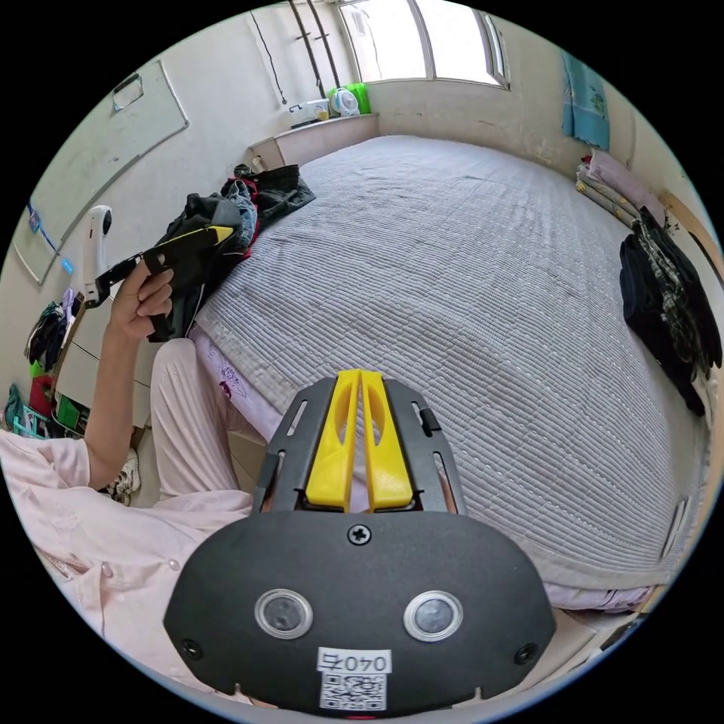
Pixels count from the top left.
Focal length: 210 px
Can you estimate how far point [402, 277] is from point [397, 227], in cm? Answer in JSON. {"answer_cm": 21.5}
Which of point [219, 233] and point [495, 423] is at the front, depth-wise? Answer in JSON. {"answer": "point [495, 423]"}
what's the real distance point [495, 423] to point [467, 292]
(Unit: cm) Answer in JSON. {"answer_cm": 25.0}
